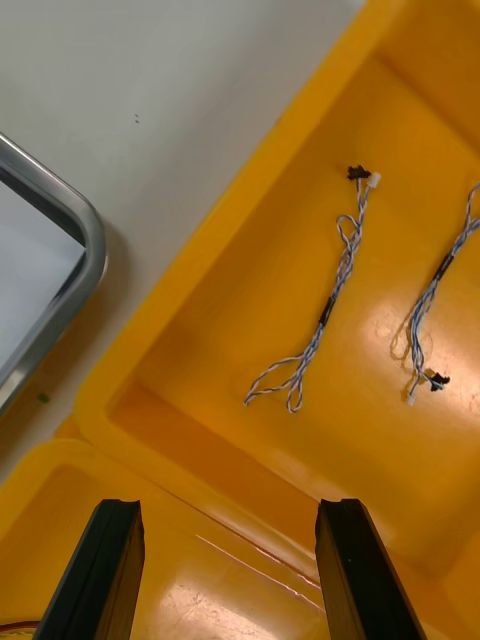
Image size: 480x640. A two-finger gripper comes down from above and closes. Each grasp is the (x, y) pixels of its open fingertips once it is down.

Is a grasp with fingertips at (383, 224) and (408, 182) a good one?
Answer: No

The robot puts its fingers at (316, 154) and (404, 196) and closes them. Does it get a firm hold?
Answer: No

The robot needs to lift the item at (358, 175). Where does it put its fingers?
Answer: [[334, 155], [386, 196]]

